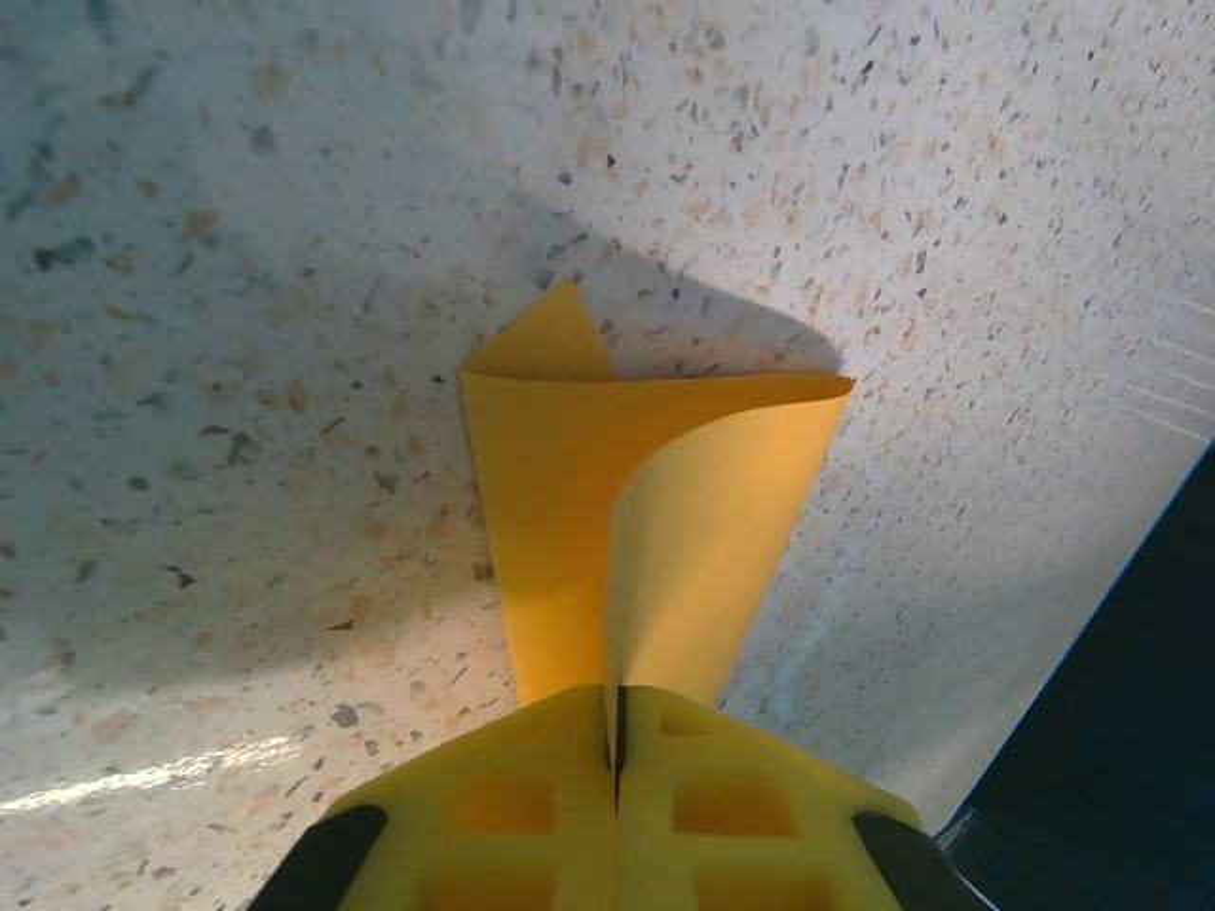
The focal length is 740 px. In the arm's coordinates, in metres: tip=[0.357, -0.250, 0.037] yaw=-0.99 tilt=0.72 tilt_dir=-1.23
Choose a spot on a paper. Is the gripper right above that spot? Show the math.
Paper: at (646, 532)
Spot straight below the gripper: (512, 615)
Offset right in the picture ≈ 0.023 m
Offset up in the picture ≈ 0.005 m
Picture right, in the arm's axes = (cos(yaw), sin(yaw)) = (cos(-0.99), sin(-0.99)) = (0.549, -0.836)
Picture up, in the arm's axes = (-sin(yaw), cos(yaw)) = (0.836, 0.549)
Move = offset right * picture right + offset up * picture up = 0.023 * (0.549, -0.836) + 0.005 * (0.836, 0.549) = (0.017, -0.016) m
New position = tip + move = (0.357, -0.250) + (0.017, -0.016) = (0.374, -0.266) m
Length of the move = sqrt(0.017^2 + (-0.016)^2) = 0.023 m
Lined up (within 0.02 m)? 0.023 >= 0.02, so no
